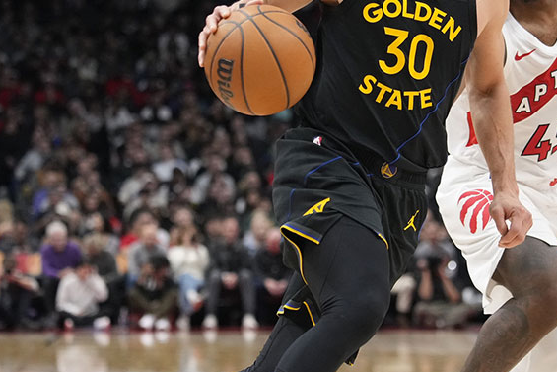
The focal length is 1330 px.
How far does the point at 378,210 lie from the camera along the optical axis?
3.47 metres

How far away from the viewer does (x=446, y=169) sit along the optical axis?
4.69 metres

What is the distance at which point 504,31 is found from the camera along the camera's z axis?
4608mm

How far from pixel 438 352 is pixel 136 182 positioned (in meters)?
6.91

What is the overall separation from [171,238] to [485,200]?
34.2 ft

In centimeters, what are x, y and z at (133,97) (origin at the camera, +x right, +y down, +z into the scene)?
(-215, -132, 1982)

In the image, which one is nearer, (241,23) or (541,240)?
(241,23)

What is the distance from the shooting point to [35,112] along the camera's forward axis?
60.7ft

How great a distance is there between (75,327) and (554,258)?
34.1ft

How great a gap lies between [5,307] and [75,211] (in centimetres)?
183

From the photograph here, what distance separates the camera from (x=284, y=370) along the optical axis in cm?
326

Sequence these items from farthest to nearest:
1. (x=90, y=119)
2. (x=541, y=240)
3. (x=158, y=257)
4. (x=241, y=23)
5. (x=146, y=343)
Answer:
(x=90, y=119) → (x=158, y=257) → (x=146, y=343) → (x=541, y=240) → (x=241, y=23)

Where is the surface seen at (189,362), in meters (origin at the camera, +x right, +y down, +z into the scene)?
(-0.64, 1.28, 9.66)

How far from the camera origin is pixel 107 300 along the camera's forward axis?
14149 mm

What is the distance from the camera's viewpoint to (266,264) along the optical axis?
14243 mm

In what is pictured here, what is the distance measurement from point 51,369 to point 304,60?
634 centimetres

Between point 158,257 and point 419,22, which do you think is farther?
point 158,257

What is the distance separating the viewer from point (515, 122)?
15.0 ft

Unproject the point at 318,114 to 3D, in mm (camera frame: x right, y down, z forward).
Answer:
(108, -189, 3541)

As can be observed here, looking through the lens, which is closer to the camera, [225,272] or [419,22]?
[419,22]

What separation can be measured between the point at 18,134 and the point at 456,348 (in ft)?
29.2

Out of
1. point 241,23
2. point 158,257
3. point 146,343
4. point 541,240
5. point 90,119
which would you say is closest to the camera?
point 241,23

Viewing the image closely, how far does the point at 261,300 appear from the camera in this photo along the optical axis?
14.2 m
